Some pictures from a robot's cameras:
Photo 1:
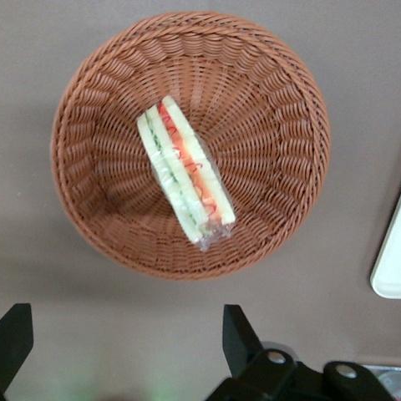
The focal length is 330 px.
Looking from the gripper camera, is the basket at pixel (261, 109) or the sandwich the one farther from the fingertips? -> The basket.
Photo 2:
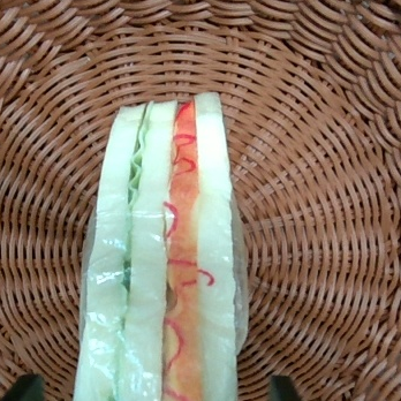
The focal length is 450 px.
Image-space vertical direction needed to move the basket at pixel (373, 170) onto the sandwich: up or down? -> Down.
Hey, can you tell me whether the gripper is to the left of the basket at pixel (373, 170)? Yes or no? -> Yes.
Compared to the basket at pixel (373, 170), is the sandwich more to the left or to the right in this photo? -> Left.
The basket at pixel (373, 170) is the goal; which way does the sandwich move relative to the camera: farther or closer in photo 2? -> Farther.
